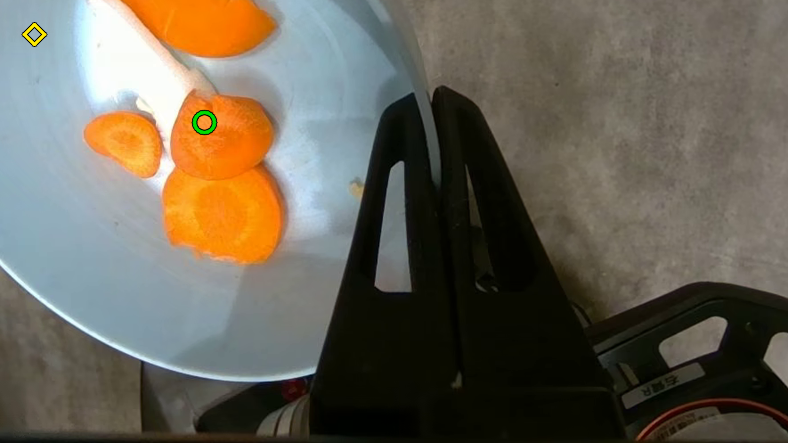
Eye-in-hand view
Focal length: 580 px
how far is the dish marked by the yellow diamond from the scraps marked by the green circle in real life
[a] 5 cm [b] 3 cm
[a] 5 cm
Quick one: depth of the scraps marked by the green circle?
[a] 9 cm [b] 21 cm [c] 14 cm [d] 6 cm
[c] 14 cm
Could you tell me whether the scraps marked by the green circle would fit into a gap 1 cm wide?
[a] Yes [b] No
[b] No
